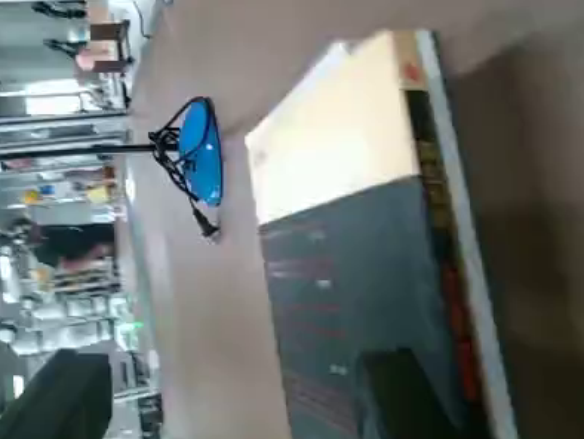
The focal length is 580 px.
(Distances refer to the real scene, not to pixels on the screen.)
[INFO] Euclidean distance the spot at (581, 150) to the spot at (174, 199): 0.979m
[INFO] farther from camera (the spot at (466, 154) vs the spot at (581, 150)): The spot at (466, 154)
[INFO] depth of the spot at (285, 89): 0.435m
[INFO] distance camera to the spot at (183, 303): 1.174m
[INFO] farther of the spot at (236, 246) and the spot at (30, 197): The spot at (30, 197)
